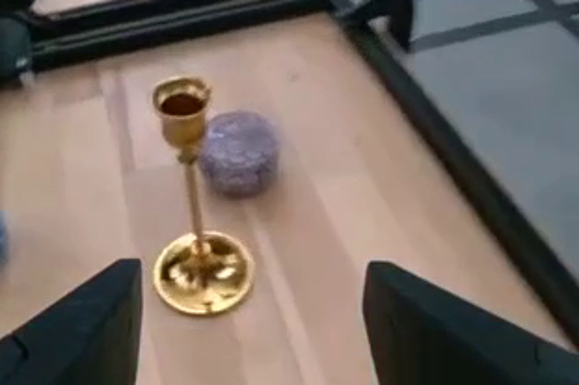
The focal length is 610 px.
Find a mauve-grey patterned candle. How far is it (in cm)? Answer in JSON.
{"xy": [237, 160], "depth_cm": 43.5}
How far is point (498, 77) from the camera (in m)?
1.81
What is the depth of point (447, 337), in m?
0.08
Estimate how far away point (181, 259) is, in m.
0.42
